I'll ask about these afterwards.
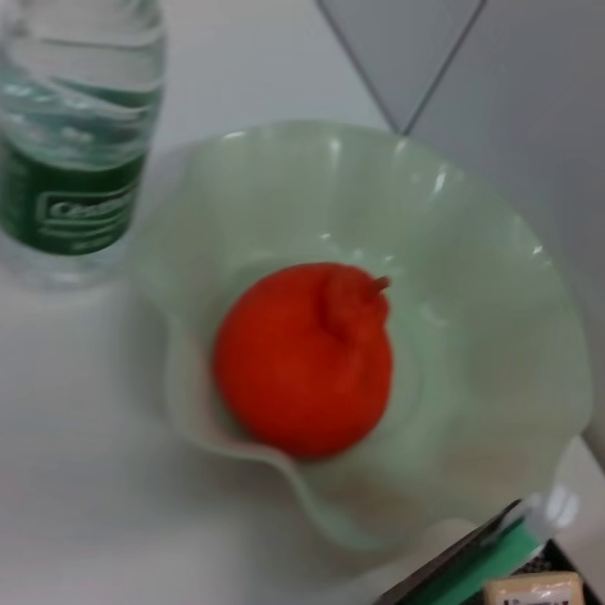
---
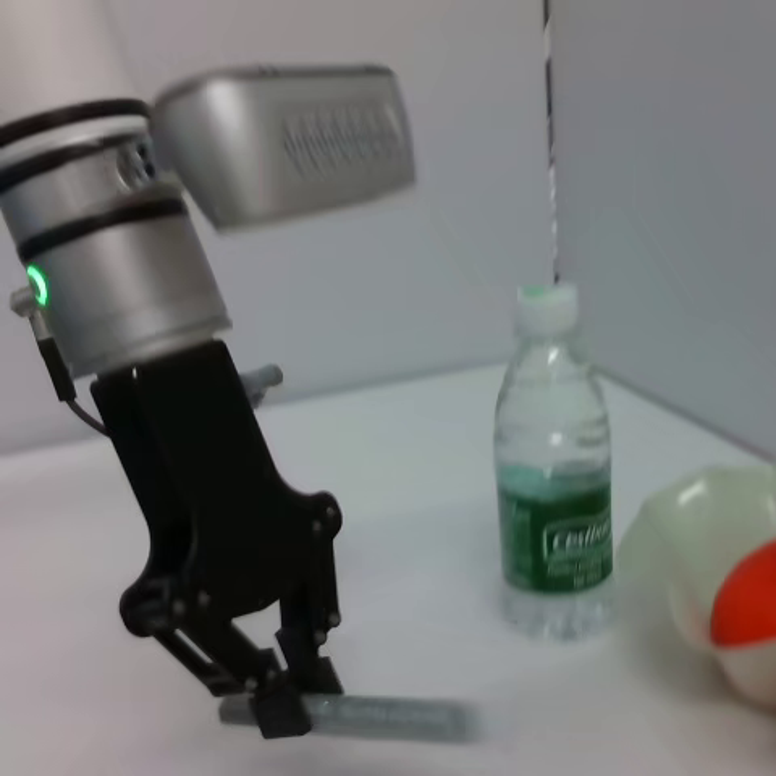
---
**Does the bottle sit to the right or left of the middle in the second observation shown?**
Right.

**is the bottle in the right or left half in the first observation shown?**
Left.

